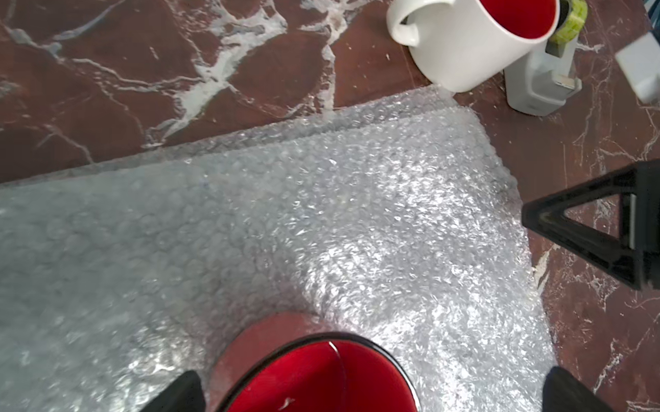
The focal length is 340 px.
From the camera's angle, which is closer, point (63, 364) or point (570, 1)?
point (63, 364)

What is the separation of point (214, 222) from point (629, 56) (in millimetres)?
268

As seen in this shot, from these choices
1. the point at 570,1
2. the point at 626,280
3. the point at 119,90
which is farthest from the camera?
the point at 570,1

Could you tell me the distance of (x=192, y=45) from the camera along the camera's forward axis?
0.225m

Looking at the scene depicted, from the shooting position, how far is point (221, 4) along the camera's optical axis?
0.767ft

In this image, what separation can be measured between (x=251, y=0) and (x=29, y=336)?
218mm

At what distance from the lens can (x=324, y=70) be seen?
249 millimetres

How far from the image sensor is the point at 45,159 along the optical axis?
0.648ft

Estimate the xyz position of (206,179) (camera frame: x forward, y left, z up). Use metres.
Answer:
(0.216, 0.072, 0.015)

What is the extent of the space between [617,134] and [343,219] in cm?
34.2

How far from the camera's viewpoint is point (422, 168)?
0.860 feet

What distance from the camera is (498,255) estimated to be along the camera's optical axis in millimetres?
274

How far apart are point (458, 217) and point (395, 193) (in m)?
0.059

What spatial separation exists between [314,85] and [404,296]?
0.513ft

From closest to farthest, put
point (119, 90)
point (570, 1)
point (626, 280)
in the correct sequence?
point (626, 280)
point (119, 90)
point (570, 1)

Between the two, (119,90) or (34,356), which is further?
(119,90)

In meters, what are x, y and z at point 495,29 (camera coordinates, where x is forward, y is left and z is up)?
(0.201, -0.105, 0.105)

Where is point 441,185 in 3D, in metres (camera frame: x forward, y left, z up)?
(0.265, -0.090, 0.016)

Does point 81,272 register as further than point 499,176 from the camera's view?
No

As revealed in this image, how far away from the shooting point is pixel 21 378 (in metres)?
0.185

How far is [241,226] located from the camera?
0.219m

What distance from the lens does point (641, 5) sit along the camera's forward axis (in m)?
0.394

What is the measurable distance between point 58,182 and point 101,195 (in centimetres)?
2.0
